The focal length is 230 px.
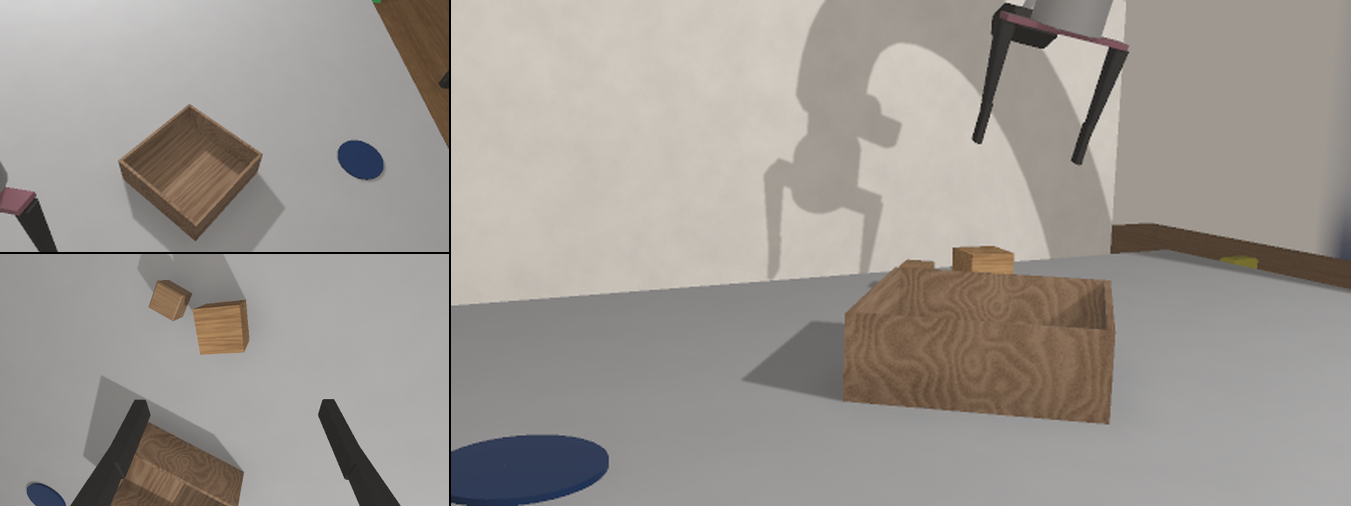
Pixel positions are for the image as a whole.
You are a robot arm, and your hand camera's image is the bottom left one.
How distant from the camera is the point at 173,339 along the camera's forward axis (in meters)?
0.283

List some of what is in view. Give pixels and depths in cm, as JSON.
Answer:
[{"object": "block", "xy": [169, 299], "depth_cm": 23.2}, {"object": "bin", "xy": [171, 496], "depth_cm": 41.3}, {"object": "cube", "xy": [222, 327], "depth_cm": 21.6}, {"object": "coaster", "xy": [46, 498], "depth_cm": 50.5}]

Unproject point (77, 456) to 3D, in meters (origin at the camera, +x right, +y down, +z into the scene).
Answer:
(-0.269, 0.138, 0.425)

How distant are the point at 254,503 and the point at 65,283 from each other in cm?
41.8

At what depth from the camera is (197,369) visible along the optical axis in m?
0.294

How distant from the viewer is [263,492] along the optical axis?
14.30 inches

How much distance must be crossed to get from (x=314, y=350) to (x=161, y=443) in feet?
0.797

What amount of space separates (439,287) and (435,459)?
8.18 inches

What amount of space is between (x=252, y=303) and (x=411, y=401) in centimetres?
21.3

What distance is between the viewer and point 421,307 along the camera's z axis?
0.211m

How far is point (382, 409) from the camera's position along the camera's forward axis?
263mm

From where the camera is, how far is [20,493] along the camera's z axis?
0.527 m

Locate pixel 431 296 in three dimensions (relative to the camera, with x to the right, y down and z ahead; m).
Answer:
(0.197, -0.079, 0.206)

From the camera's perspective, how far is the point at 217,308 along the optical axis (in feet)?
0.686

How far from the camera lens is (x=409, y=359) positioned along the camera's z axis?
23.3 centimetres

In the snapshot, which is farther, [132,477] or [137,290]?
[132,477]
